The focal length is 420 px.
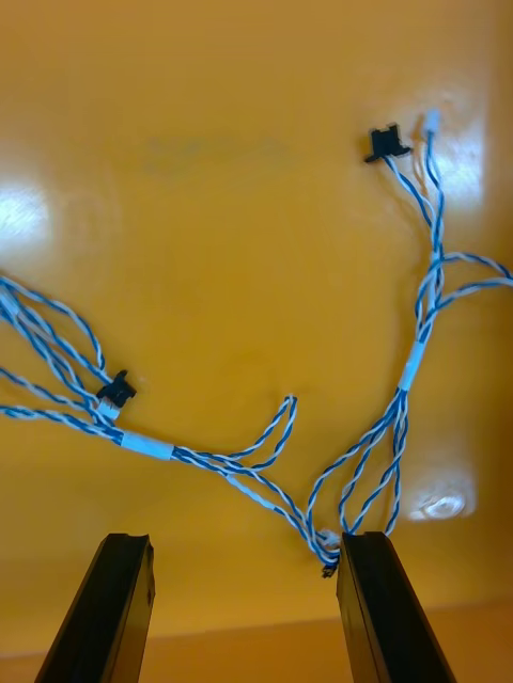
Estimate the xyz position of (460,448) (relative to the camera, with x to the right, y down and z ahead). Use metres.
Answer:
(0.088, 0.044, 0.173)

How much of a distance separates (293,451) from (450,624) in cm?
11.0

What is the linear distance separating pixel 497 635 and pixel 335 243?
0.18 meters

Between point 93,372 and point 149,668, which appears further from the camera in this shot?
point 149,668

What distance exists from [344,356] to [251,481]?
64 mm

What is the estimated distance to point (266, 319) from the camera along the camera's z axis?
15.8cm

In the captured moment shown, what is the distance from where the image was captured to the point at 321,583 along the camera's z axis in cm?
18.5

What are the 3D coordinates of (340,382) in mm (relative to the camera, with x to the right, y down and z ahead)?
(36, 16, 165)

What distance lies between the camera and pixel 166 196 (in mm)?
148

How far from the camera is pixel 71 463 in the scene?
169mm

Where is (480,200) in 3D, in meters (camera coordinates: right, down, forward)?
(0.084, -0.051, 0.151)

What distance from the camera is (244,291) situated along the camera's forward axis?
0.512ft

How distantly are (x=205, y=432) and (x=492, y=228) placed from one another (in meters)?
0.13

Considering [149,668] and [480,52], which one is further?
[149,668]

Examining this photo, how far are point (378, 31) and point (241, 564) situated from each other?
0.688 feet

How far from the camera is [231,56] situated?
0.14m

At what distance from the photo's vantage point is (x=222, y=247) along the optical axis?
0.499ft

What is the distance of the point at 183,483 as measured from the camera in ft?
0.56

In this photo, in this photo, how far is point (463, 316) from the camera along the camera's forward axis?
0.16 meters

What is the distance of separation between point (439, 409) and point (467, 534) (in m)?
0.06
